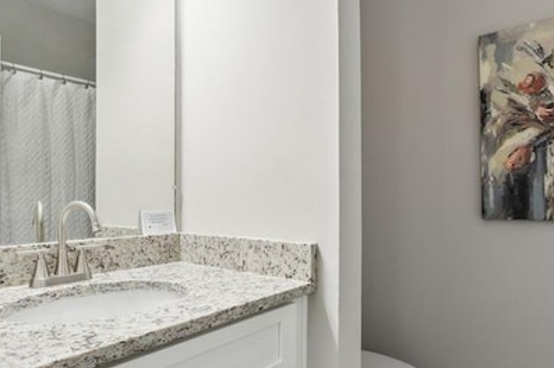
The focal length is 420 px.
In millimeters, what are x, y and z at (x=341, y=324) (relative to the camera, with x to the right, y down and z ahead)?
(167, 369, 1091)

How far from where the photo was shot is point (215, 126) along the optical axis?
1.39 m

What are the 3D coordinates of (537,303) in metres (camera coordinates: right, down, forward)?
(0.98, 0.45, 1.62)

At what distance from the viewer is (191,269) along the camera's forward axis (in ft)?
4.12

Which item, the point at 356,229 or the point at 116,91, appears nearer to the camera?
the point at 356,229

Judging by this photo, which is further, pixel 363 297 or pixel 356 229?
pixel 363 297

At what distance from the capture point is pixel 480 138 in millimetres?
1782

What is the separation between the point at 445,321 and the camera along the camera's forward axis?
1.82 m

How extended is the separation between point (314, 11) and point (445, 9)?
101cm

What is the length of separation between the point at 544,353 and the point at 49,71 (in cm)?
194

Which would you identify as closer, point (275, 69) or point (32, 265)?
point (32, 265)

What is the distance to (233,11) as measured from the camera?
4.46ft

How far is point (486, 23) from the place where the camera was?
1.82 metres

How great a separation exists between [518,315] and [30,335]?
169 cm

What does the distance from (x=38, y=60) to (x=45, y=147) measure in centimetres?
24

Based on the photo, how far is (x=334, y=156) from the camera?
1.11 metres

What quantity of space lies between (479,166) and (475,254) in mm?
358

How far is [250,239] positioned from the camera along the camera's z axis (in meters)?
1.23

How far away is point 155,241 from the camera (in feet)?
4.35

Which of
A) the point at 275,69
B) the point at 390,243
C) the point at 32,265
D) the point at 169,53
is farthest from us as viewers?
the point at 390,243

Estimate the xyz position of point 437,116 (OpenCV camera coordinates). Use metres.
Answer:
(0.69, -0.28, 1.91)

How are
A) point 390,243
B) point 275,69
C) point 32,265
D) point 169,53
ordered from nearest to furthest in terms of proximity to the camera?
1. point 32,265
2. point 275,69
3. point 169,53
4. point 390,243

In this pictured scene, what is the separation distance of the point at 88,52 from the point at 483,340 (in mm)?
1810
